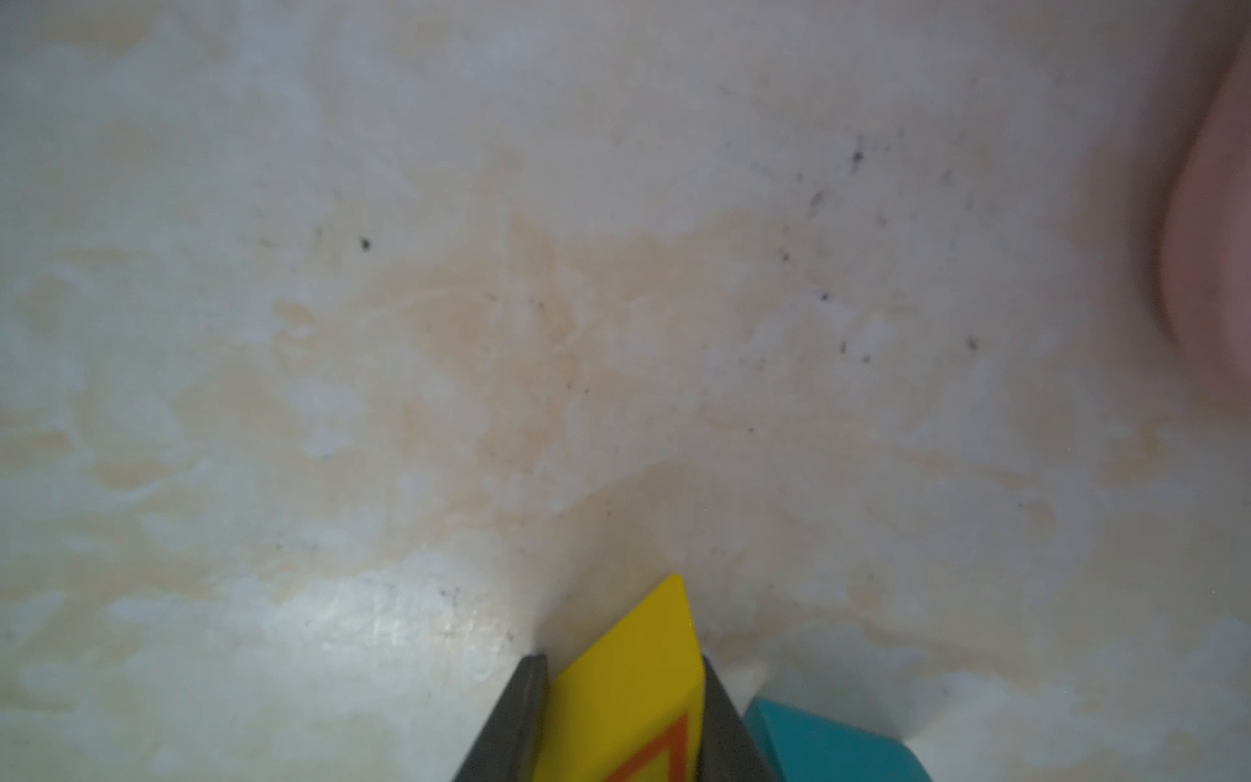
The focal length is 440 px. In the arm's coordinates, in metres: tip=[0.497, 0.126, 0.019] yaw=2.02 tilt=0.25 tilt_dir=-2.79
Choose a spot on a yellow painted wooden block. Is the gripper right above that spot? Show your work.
Yellow painted wooden block: at (631, 676)
Where the gripper would land: (619, 665)
Gap right in the picture ≈ 0.002 m
Gap up in the picture ≈ 0.009 m, after correcting for the viewing angle (in raw pixels, the point is below the landing spot)
Picture right, in the arm's axes = (cos(yaw), sin(yaw)) = (cos(2.02), sin(2.02)) = (-0.434, 0.901)
Picture up, in the arm's axes = (-sin(yaw), cos(yaw)) = (-0.901, -0.434)
Move = gap right × picture right + gap up × picture up = 0.002 × (-0.434, 0.901) + 0.009 × (-0.901, -0.434) = (-0.009, -0.002) m
New position = tip + move = (0.497, 0.126) + (-0.009, -0.002) = (0.488, 0.124) m
Length of the move = √((-0.009)² + (-0.002)²) = 0.009 m
Lined up (within 0.02 m)? 0.009 < 0.02, so yes
